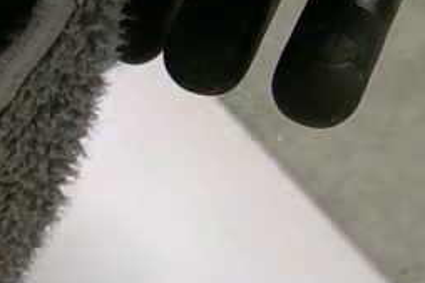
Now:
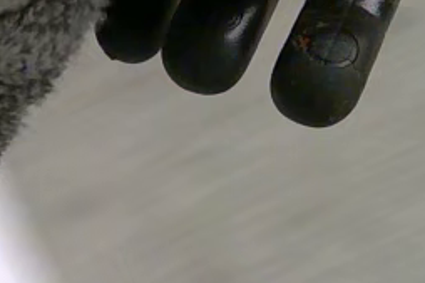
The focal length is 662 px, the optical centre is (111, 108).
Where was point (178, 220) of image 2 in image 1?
[396, 71]
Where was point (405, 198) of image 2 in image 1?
out of view
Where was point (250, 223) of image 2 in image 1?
out of view
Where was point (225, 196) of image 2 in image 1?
out of view
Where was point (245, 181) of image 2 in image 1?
out of view
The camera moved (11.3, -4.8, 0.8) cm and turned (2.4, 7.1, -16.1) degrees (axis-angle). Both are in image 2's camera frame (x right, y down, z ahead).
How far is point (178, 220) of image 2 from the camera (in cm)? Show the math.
Match in image 1: (396, 71)
Lens distortion: small
Without the rotation = (396, 71) rotated by (-2.4, -7.1, 16.1) degrees = (300, 165)
Parallax in x = 300 - 178 = 122 px
Pixels from centre = 300 - 111 = 189 px
Depth = (focal length * move right - pixels from centre * move ahead) / parallax = (662 * 11.3 - 189 * 0.8) / 122 = (7480.6 - 151.2) / 122 = 7329.4 / 122 = 60.1 cm
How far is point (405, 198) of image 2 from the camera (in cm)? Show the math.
Match in image 1: out of view, so can't triangulate
Depth ≈ 52.4 cm
